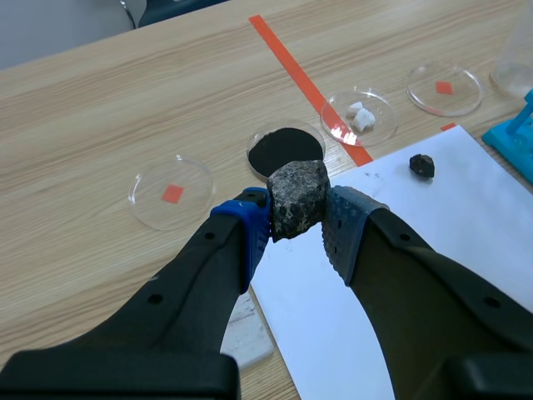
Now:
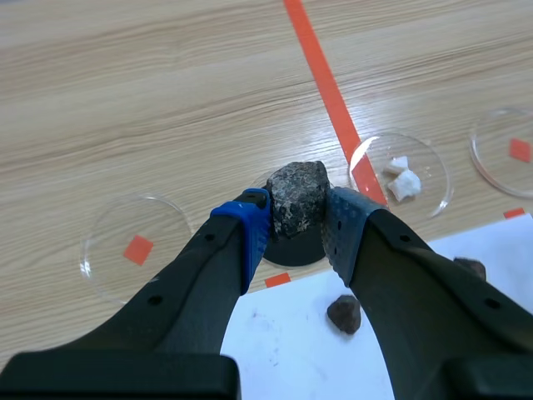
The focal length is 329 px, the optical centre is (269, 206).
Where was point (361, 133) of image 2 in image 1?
[325, 95]
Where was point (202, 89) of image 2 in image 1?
[203, 87]
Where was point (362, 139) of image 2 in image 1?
[327, 98]
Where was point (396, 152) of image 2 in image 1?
[353, 102]
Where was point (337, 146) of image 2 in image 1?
[309, 105]
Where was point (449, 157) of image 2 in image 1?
[393, 100]
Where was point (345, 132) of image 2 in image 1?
[313, 96]
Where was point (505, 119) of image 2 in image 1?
[429, 71]
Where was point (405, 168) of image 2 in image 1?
[361, 108]
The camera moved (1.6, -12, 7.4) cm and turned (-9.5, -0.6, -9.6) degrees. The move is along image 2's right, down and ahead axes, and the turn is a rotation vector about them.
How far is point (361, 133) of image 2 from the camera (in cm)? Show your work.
Same point in image 1: (325, 95)
Lens distortion: small
Without the rotation = (325, 95) rotated by (9.5, 0.6, 9.6) degrees = (357, 42)
Disparity in y = 42 - 133 = -91 px
Pixels from centre = 42 - 206 = -164 px
Depth = (focal length × move down - pixels from centre × move ahead) / disparity = (329 × (-12) - (-164) × 7.4) / (-91) = (-3948 - (-1213.6)) / (-91) = -2734.4 / (-91) = 30.0 cm
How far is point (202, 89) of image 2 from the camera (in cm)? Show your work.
Same point in image 1: (203, 87)
Lens distortion: small
Without the rotation = (203, 87) rotated by (9.5, 0.6, 9.6) degrees = (229, 11)
Disparity in y = 11 - 89 = -78 px
Pixels from centre = 11 - 206 = -195 px
Depth = (focal length × move down - pixels from centre × move ahead) / disparity = (329 × (-12) - (-195) × 7.4) / (-78) = (-3948 - (-1443)) / (-78) = -2505 / (-78) = 32.1 cm
